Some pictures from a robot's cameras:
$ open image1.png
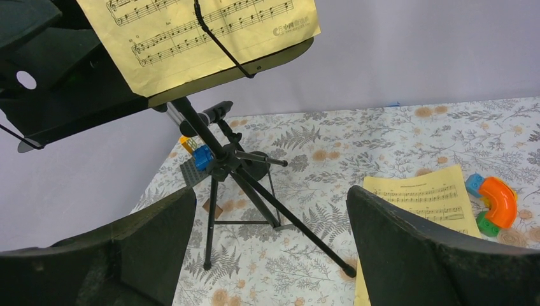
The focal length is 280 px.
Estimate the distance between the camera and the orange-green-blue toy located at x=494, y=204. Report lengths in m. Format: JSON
{"estimate_m": 0.476}

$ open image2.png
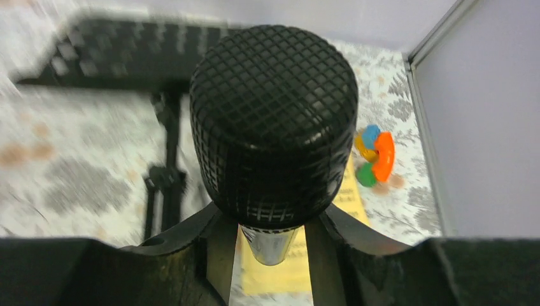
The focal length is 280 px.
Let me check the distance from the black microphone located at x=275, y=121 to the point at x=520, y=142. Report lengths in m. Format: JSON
{"estimate_m": 0.550}

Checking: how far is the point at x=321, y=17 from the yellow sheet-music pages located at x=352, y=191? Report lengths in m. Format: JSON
{"estimate_m": 0.392}

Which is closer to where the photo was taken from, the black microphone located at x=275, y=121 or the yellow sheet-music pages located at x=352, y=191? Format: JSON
{"estimate": "black microphone"}

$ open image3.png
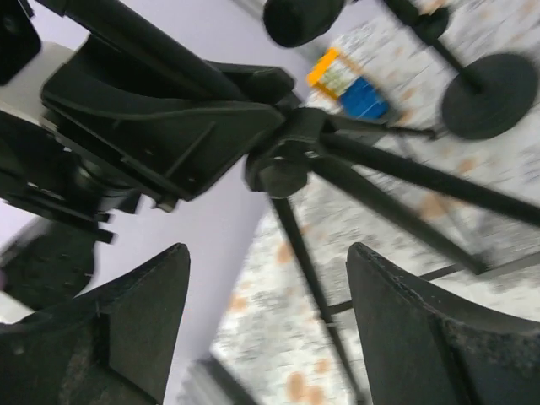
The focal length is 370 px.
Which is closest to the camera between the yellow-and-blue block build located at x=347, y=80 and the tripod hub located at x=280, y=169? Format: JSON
{"estimate": "tripod hub"}

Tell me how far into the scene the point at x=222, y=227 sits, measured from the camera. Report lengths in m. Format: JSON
{"estimate_m": 0.755}

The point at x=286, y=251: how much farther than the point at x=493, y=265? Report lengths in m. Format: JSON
{"estimate_m": 0.287}

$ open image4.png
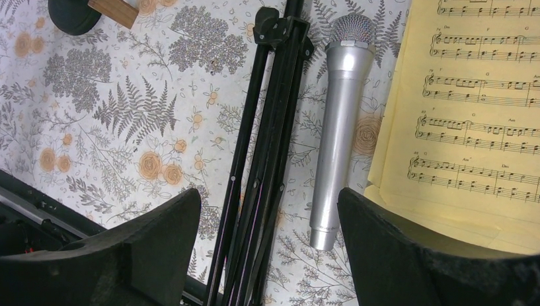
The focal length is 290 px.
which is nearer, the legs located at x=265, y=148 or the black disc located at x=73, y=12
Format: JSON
{"estimate": "legs"}

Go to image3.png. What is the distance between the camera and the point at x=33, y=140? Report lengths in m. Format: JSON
{"estimate_m": 0.242}

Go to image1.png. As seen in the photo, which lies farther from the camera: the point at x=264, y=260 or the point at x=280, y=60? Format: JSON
{"estimate": "point at x=264, y=260"}

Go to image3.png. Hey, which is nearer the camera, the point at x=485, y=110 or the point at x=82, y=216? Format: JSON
{"estimate": "point at x=82, y=216"}

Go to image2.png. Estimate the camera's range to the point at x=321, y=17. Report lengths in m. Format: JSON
{"estimate_m": 0.611}

